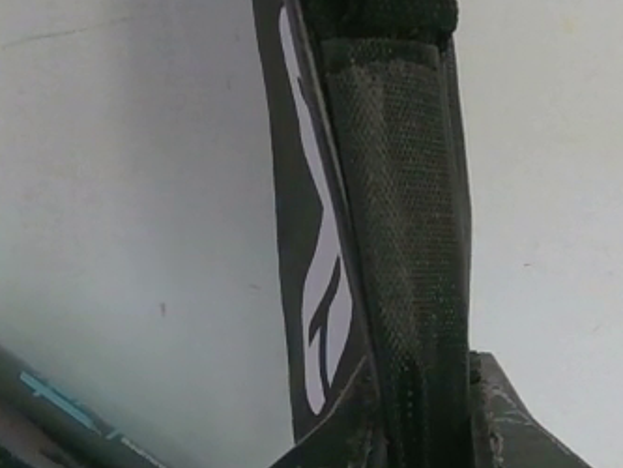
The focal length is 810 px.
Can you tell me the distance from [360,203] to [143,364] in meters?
0.28

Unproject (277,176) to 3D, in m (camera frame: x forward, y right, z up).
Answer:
(0.333, -0.012, 0.023)

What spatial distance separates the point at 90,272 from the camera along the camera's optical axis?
0.38 m

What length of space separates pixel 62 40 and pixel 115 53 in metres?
0.03

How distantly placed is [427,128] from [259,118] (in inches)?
8.98

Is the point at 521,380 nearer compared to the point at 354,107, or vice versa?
the point at 354,107

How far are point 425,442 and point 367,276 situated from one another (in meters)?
0.02

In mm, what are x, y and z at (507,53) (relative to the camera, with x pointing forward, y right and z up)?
(290, 72, 66)

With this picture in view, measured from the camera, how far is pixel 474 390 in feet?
0.39

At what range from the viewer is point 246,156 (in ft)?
1.11

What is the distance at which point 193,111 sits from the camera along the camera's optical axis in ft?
1.13

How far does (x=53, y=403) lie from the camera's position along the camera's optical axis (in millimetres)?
359

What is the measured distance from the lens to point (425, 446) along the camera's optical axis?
107mm

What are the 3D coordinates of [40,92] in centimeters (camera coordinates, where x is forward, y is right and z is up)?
(37.3, -11.4, 6.0)

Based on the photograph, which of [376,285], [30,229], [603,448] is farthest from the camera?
[30,229]

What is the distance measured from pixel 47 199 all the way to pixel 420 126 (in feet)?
0.98

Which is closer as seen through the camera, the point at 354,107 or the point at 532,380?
the point at 354,107

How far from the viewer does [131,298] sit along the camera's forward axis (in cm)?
37.2

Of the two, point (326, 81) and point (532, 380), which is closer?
point (326, 81)

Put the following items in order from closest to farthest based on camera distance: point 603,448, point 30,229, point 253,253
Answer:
point 603,448 → point 253,253 → point 30,229

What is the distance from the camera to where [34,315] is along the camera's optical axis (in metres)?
0.40

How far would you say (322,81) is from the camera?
112mm

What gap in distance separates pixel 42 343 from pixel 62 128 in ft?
0.33
